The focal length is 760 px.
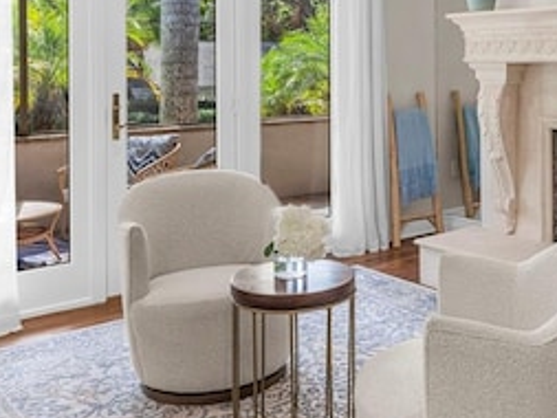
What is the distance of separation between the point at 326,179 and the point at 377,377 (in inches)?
129

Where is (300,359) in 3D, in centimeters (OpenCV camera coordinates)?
(12, 65, 348)

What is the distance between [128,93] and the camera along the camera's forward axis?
15.0 feet

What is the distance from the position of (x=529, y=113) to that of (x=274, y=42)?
5.90 ft

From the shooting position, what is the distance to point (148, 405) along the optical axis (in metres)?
3.16

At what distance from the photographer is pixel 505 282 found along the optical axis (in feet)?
7.48

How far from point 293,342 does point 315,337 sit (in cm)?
105

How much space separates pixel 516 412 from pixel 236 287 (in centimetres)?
112

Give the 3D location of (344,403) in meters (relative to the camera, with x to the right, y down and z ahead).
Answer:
(0.27, 0.74, 3.03)

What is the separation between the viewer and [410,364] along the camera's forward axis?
2229 millimetres

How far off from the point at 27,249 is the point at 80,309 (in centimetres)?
42

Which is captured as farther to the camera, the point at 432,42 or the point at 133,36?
the point at 432,42

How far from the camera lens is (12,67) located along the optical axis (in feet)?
13.5

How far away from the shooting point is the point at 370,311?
13.4 feet

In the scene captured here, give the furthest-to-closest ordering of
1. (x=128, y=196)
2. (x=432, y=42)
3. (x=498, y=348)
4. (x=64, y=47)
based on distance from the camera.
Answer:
(x=432, y=42) > (x=64, y=47) > (x=128, y=196) > (x=498, y=348)

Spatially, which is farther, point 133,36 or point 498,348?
point 133,36

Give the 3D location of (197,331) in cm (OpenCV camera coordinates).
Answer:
(-28, 44, 303)

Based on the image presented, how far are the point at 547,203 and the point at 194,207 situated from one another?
1951 mm

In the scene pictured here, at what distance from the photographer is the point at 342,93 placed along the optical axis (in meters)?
5.16

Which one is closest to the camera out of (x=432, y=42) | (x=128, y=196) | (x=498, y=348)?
(x=498, y=348)

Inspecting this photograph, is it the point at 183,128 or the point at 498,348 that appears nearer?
the point at 498,348

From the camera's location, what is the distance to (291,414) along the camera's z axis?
9.09 ft

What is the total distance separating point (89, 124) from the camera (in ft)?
14.7
